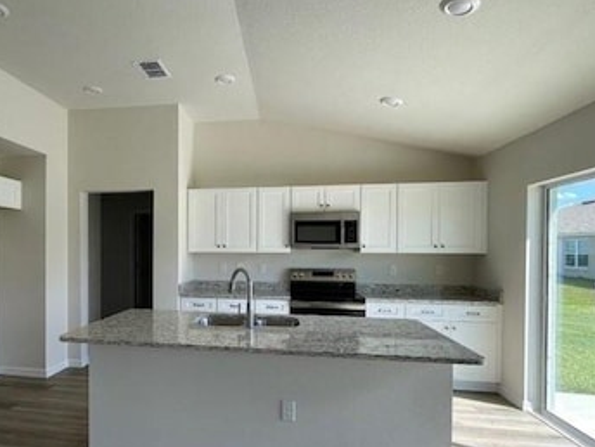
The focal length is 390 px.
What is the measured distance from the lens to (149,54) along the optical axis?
326 centimetres

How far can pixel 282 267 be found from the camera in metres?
4.70

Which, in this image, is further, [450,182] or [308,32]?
[450,182]

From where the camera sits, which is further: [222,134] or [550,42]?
[222,134]

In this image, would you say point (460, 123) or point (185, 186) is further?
point (185, 186)

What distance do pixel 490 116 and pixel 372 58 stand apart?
1239mm

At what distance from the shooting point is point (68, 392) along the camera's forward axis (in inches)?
141

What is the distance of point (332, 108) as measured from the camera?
13.0 ft

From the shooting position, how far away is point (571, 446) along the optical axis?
105 inches

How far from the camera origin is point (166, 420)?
229cm

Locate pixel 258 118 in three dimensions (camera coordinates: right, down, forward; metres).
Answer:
(-0.47, -1.23, 4.81)

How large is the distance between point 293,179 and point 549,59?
2904mm

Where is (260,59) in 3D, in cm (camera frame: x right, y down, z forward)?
(-29, -126, 316)

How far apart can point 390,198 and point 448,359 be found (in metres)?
2.62

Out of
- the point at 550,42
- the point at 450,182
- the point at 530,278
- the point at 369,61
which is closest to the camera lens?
the point at 550,42

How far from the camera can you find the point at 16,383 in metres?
3.78

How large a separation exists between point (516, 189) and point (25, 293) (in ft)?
16.5

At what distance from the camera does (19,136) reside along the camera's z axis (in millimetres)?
3760

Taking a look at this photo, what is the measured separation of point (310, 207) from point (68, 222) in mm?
2726

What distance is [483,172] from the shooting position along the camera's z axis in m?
4.28

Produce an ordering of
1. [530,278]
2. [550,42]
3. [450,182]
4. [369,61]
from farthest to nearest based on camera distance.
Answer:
[450,182], [530,278], [369,61], [550,42]

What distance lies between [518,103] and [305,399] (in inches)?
103

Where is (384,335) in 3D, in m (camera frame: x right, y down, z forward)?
(0.52, 0.68, 2.28)
